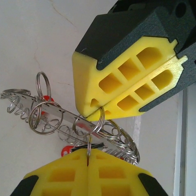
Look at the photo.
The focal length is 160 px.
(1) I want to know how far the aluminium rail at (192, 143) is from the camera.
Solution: 0.275 m
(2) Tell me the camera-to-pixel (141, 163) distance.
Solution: 0.247 m
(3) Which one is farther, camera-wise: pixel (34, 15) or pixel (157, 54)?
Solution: pixel (34, 15)
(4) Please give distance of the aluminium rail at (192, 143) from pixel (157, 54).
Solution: 0.250 m
